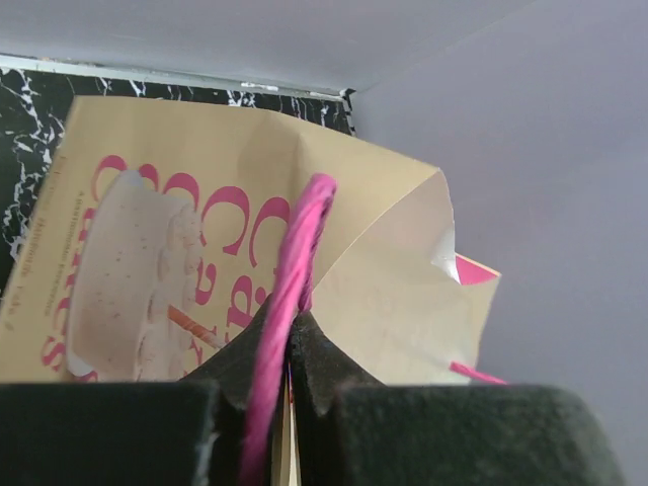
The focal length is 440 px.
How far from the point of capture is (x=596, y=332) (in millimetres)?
637

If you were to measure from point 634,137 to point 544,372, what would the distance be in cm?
35.4

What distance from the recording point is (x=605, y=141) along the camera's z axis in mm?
597

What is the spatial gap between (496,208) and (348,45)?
332 millimetres

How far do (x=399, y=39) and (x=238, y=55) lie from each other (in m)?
0.242

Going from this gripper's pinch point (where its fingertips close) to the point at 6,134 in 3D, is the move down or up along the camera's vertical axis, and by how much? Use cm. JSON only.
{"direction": "up", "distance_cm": 11.9}

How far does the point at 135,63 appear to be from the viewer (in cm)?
48.2

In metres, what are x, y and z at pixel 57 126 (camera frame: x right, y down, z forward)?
(-0.259, -0.114, 0.405)

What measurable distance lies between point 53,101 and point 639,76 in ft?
2.220

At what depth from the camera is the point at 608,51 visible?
1.908 feet

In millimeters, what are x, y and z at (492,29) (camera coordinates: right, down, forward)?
(248, -315, 664)

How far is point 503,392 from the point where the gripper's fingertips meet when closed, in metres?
0.118

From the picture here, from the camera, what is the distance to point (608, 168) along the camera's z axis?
1.967 ft

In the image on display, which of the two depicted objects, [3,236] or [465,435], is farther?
[3,236]

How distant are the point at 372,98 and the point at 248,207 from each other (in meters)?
0.695

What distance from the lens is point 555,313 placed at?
667mm

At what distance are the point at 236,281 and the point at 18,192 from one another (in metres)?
0.321

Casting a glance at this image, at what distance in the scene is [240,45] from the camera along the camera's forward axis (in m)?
0.532

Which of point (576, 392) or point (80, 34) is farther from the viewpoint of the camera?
point (576, 392)

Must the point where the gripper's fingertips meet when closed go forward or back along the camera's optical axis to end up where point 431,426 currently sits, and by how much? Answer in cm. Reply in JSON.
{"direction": "back", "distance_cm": 11.7}

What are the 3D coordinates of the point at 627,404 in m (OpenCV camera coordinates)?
(0.419, 0.224, 0.628)

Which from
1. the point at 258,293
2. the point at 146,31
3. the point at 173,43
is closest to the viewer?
the point at 258,293

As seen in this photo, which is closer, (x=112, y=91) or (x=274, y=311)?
(x=274, y=311)

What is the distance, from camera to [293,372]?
79 millimetres

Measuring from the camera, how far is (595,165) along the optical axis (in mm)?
607

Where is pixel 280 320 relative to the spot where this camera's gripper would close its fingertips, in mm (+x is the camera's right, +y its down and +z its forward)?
(2, -1, -39)

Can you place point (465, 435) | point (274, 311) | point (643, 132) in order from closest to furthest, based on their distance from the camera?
point (465, 435)
point (274, 311)
point (643, 132)
